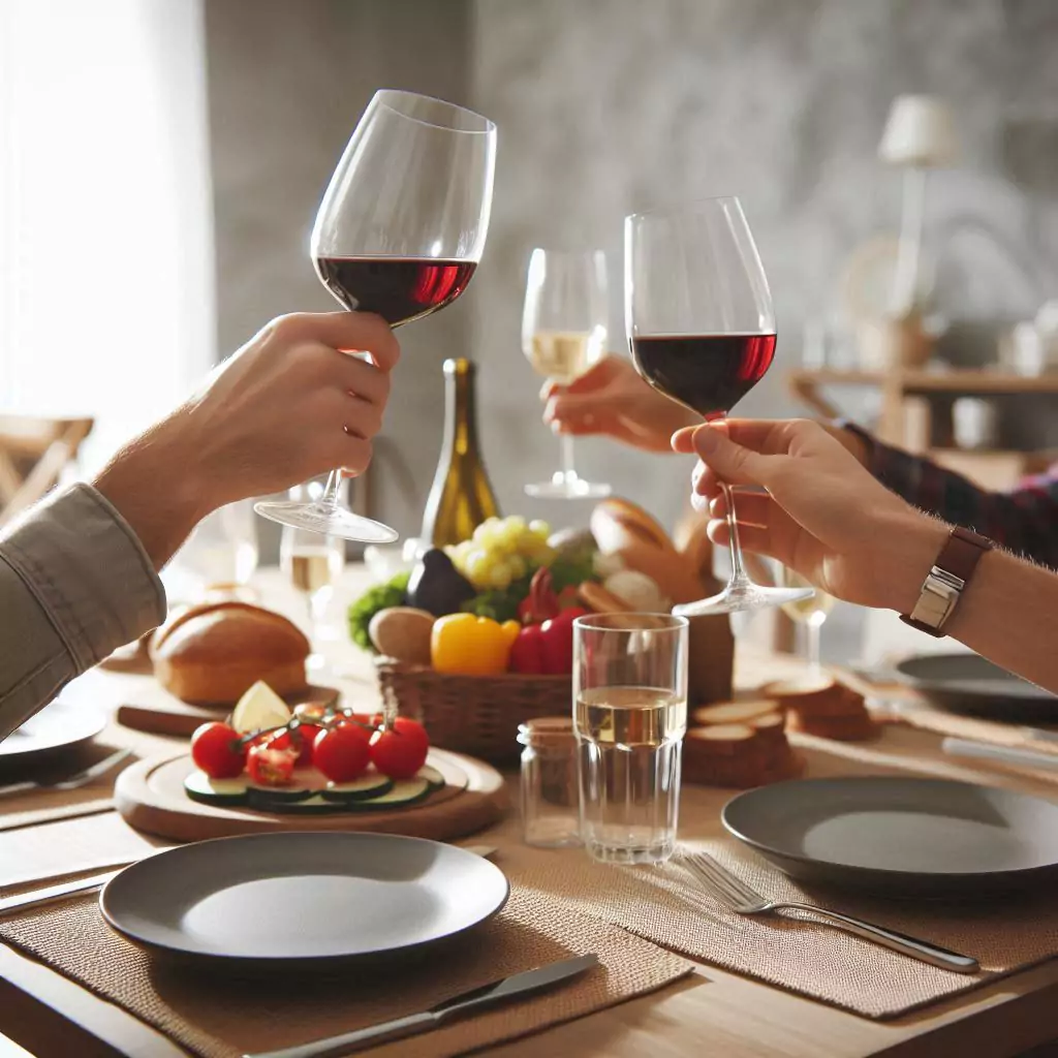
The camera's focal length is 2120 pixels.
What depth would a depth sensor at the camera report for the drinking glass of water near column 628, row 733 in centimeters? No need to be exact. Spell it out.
one hundred thirty-three centimetres
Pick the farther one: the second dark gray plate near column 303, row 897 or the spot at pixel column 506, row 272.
the spot at pixel column 506, row 272
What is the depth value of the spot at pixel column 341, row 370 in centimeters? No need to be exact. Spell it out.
one hundred twenty-one centimetres
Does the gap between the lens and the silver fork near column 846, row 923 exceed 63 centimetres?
yes
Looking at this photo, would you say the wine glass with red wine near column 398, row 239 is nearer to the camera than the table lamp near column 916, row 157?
yes
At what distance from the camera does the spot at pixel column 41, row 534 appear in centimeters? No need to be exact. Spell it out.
one hundred thirteen centimetres
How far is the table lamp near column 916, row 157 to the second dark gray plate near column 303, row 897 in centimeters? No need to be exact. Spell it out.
three hundred four centimetres
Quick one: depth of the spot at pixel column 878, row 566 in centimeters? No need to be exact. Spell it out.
one hundred thirty-one centimetres
